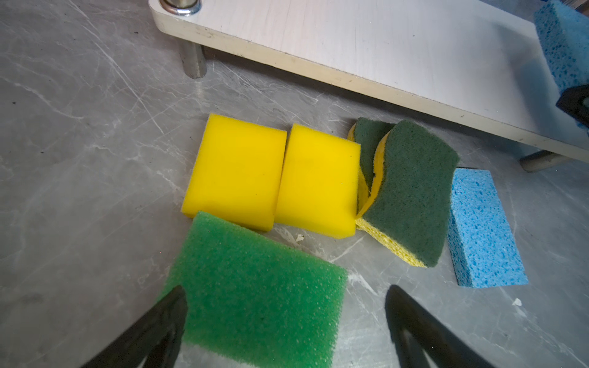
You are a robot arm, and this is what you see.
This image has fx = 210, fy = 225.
Question: Looking at a see-through print of this image from behind, is the green sponge seen at column 264, row 294 to the left or right of the blue sponge seen at column 481, row 242?
1) left
2) right
Answer: 2) right

Question: After the wrist spins the camera half a turn around its viewing axis, where would the blue sponge seen at column 481, row 242 be relative to the green sponge seen at column 264, row 294: left or right?
1) right
2) left
Answer: 2) left

Question: Sorting objects by depth in ascending order, with depth measured from the camera, which comes last, the blue sponge seen at column 481, row 242 or the green sponge seen at column 264, row 294?
1) the green sponge
2) the blue sponge
Answer: 2) the blue sponge

